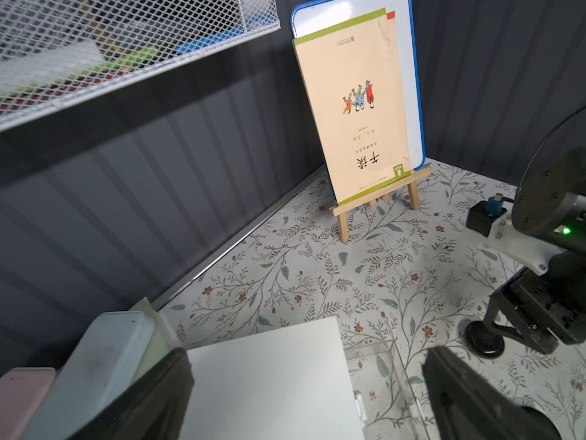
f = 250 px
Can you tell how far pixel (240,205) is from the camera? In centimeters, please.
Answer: 58.2 cm
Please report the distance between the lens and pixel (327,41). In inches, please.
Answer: 14.5 in
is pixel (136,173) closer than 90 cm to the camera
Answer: yes
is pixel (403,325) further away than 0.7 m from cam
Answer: no
